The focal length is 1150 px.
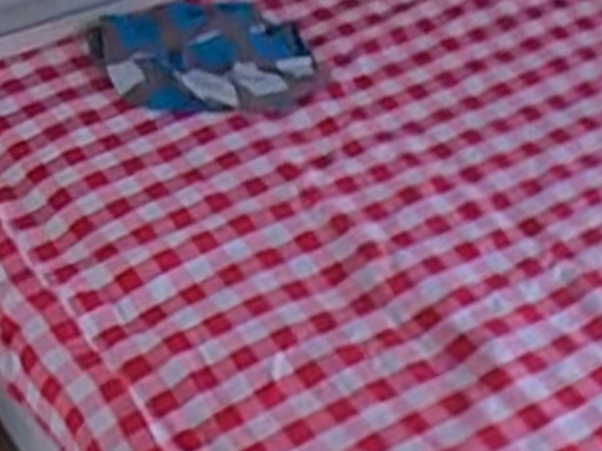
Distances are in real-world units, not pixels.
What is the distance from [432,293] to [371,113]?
0.987ft

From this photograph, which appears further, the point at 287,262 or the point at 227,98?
the point at 227,98

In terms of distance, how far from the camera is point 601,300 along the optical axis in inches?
47.41

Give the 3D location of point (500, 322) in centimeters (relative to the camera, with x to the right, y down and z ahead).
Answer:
(19.8, 9.7, 116.8)

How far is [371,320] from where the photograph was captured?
3.843ft

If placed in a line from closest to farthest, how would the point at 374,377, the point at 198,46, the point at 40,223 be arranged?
the point at 374,377 < the point at 40,223 < the point at 198,46

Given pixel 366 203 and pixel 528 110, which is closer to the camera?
pixel 366 203

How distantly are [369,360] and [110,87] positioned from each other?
0.493m

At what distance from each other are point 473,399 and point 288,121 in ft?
1.426

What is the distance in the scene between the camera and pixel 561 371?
3.701 feet

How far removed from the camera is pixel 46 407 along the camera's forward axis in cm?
111.3

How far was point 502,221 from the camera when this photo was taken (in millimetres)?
1282

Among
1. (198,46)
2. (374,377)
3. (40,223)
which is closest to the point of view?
(374,377)

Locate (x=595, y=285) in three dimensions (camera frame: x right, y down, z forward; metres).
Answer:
(0.302, 0.063, 1.221)

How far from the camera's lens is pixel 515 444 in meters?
1.055

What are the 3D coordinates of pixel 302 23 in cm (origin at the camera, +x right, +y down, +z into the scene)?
(0.1, -26.2, 151.2)

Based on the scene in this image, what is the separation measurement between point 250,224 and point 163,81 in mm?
242

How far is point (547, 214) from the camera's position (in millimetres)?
1302

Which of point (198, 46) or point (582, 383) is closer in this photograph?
point (582, 383)

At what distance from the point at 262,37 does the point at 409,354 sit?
513mm

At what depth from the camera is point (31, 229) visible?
1.241m

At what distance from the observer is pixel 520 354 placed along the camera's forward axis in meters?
1.139

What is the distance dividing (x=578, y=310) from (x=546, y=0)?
0.552 metres
